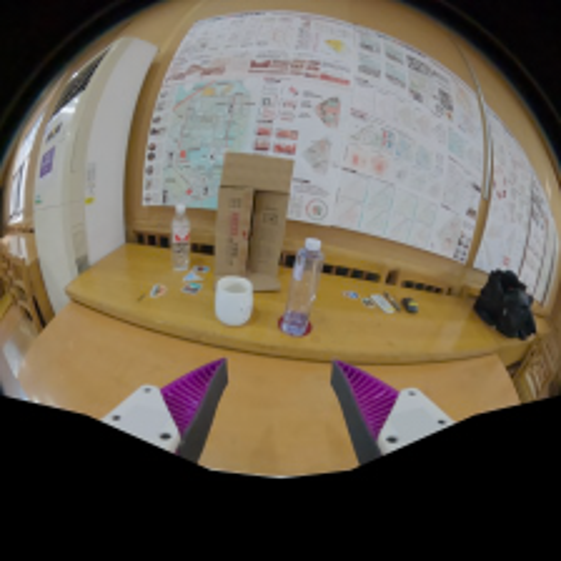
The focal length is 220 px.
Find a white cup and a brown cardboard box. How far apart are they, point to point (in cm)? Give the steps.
White cup: pixel (226, 301), depth: about 48.1 cm
Brown cardboard box: pixel (254, 194), depth: about 65.6 cm
Difference across the image: about 32.3 cm
Depth difference = 65.6 - 48.1 = 17.5 cm
Straight-line distance = sqrt(difference across the image^2 + depth difference^2) = sqrt(32.3^2 + 17.5^2) = 36.7 cm
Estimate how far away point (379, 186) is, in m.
0.764
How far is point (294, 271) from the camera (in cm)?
47.3
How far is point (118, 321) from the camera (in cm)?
49.3
